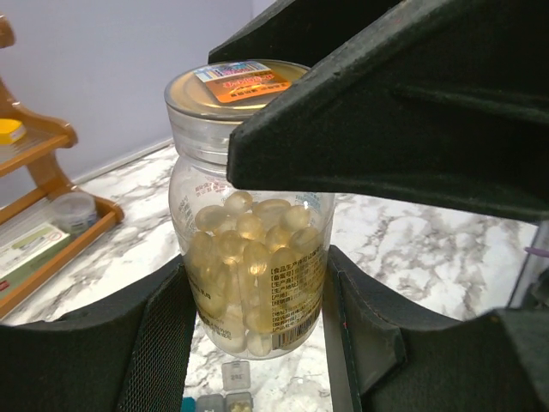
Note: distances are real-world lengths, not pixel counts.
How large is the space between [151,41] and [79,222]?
39.7 centimetres

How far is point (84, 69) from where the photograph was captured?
0.604m

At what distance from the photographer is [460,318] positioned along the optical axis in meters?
0.448

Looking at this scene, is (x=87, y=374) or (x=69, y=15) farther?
(x=69, y=15)

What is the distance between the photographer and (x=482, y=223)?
592 mm

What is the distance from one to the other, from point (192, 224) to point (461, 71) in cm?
7.3

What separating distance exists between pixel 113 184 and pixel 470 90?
690mm

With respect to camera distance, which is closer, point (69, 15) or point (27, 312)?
point (27, 312)

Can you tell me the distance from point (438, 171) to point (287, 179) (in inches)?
1.36

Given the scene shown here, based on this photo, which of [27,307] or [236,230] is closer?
[236,230]

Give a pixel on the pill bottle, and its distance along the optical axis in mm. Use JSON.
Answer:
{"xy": [249, 257], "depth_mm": 94}

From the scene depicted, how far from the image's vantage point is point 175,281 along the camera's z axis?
0.338 ft

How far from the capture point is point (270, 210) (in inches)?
3.55

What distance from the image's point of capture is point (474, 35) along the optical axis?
0.057 metres

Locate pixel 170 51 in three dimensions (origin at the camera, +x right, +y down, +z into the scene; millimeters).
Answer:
(-230, -340, 716)

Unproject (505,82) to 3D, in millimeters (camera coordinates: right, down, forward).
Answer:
(42, -24, 62)

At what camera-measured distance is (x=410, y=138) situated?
0.226ft

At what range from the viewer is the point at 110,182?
660 mm
